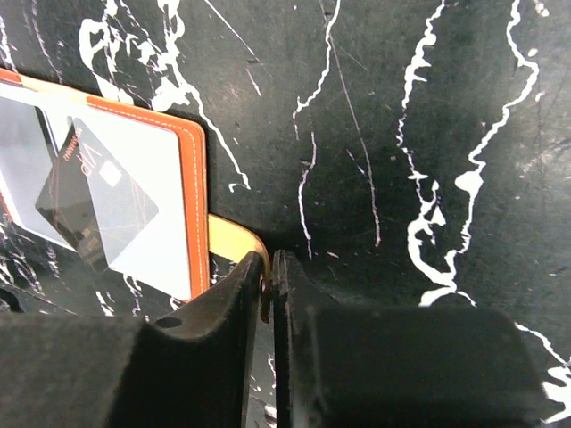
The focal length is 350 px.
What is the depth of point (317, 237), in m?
0.14
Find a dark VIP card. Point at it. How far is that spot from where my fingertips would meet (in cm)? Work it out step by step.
Where the fingertips would meet: at (266, 257), depth ≈ 14.9 cm
Dark VIP card: at (90, 200), depth ≈ 17.9 cm
Forward = object depth - fingertip depth = 17.9 - 14.9 = 3.0 cm
Right of the fingertips ≈ -9.3 cm
Down from the fingertips ≈ -2.6 cm
Total distance = sqrt(forward^2 + right^2 + down^2) = sqrt(3.0^2 + (-9.3)^2 + (-2.6)^2) = 10.1 cm
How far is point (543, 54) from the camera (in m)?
0.08
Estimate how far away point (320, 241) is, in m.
0.14
